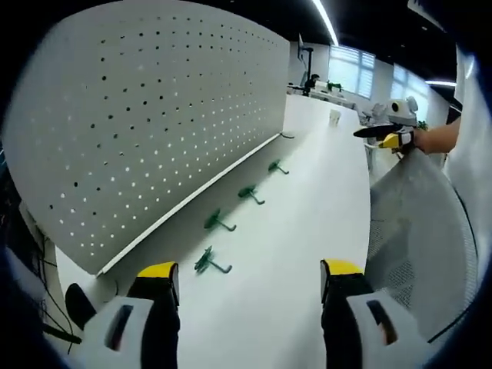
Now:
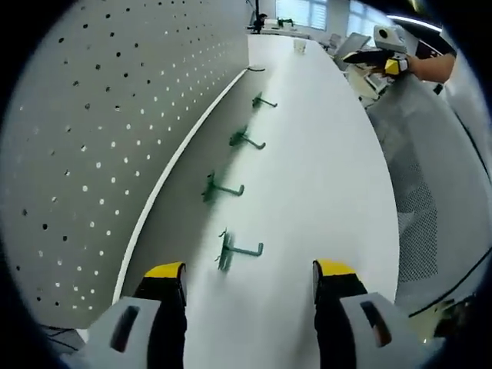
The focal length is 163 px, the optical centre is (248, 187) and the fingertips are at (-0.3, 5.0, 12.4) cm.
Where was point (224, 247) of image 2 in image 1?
[206, 258]
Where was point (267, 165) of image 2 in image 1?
[263, 216]
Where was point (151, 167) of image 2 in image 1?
[168, 200]
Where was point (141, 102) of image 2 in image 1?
[170, 138]
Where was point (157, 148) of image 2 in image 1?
[177, 187]
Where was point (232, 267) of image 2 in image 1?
[205, 273]
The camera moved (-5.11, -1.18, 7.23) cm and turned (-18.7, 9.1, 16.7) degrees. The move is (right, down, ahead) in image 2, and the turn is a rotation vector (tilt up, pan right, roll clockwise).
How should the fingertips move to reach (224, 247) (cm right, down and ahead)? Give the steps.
Same point in image 1: (206, 258)
Lens distortion: too large to triangulate
Depth ≈ 15.7 cm
Right of the camera ≈ -2.4 cm
Down from the camera ≈ 6.0 cm
From the fingertips = (right, down, depth) - fingertips = (-2.4, 6.0, 15.7) - (-0.3, 5.0, 12.4) = (-2.1, 1.0, 3.3) cm
Between the fingers? no
